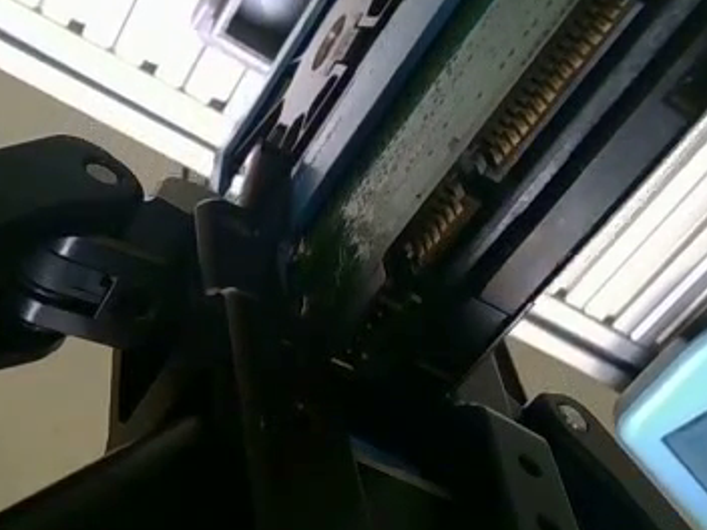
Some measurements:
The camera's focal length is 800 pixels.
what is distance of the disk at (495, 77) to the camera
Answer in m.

0.101 m

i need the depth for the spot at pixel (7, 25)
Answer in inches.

15.1 in

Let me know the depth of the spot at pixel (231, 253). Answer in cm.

11.5 cm

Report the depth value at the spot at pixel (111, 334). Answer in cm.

10.7 cm

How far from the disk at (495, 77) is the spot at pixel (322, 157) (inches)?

1.5 in

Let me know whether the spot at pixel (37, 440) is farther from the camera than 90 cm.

Yep

